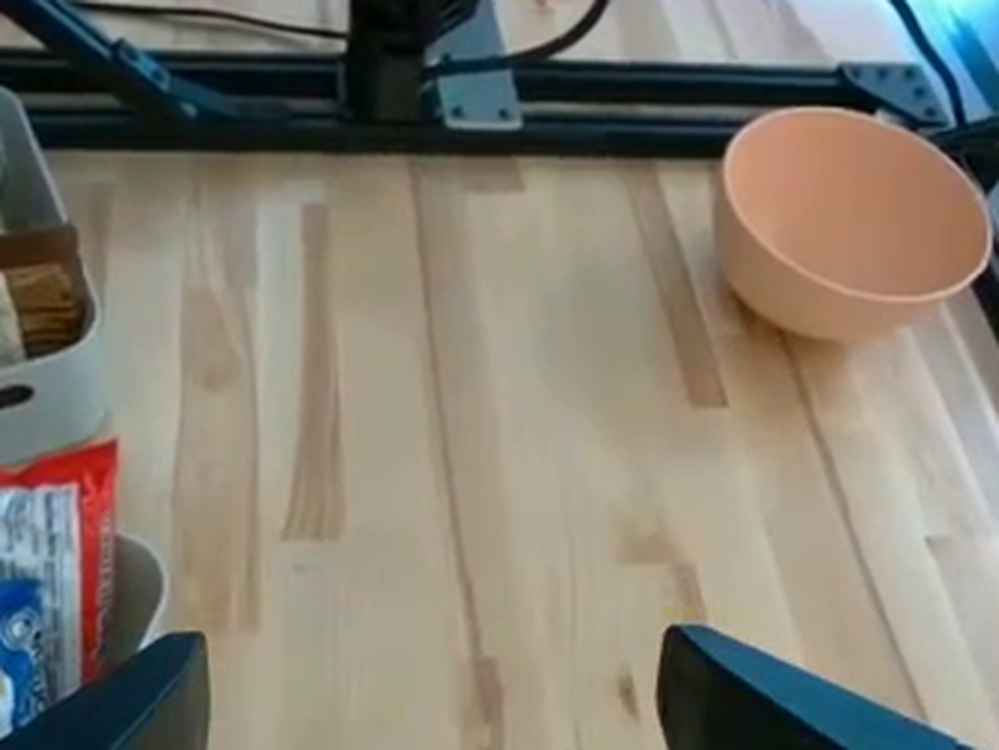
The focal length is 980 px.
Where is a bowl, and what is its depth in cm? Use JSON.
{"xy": [854, 239], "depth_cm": 58.0}
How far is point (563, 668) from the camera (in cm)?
46.2
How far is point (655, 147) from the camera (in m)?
0.64
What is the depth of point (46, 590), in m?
0.37
